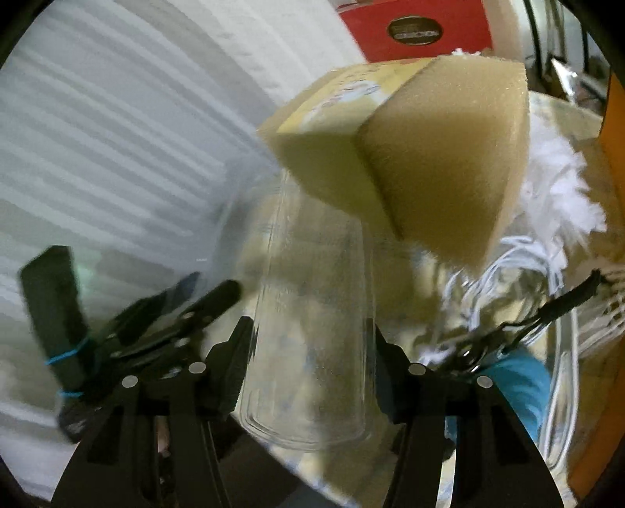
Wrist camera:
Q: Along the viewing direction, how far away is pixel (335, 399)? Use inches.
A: The depth is 5 in.
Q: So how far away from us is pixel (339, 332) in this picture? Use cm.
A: Around 15 cm.
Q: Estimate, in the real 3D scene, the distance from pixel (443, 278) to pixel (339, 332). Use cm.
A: Looks like 8 cm.
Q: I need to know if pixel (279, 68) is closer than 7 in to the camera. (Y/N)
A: N
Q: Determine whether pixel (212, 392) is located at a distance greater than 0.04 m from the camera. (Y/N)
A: Y
